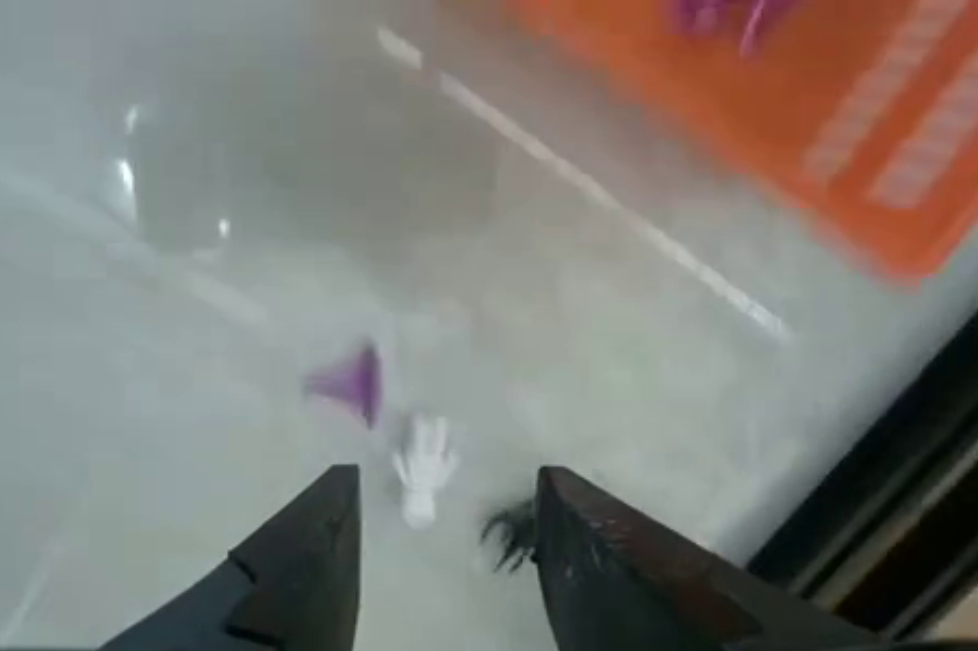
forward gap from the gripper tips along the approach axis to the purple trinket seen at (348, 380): 105mm.
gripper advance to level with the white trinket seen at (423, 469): 111mm.
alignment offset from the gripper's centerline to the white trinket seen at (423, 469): Left 2mm / down 51mm.
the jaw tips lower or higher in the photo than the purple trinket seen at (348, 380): Lower.
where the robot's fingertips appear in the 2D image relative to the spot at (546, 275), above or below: Below.
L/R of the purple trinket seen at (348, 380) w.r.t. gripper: Left.
